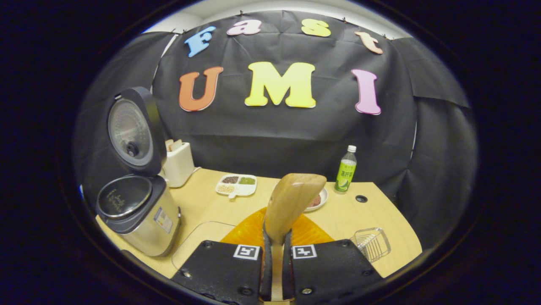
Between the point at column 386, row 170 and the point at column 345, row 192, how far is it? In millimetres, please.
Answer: 476
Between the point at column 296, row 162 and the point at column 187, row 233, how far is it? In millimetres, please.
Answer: 602
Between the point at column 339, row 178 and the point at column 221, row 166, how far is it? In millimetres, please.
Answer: 619
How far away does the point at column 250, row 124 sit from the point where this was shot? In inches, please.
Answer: 26.3
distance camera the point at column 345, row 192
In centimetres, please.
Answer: 47.5
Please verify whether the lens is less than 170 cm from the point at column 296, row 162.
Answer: Yes.
